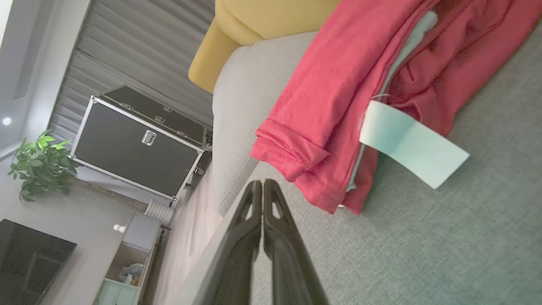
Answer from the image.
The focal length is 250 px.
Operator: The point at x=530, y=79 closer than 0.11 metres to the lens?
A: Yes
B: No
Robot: B
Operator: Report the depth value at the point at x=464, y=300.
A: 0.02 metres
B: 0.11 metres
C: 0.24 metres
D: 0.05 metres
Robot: B
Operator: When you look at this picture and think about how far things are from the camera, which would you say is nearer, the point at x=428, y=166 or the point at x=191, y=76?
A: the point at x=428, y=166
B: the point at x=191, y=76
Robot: A
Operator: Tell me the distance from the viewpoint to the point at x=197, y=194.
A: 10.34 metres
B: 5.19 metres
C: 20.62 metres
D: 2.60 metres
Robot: D
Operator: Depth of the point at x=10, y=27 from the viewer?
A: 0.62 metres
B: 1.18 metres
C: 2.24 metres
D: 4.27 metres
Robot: C
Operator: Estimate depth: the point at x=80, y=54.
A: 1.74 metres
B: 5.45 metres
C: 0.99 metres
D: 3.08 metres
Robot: D
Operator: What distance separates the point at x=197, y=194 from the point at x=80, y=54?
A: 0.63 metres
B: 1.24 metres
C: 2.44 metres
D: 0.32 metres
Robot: C
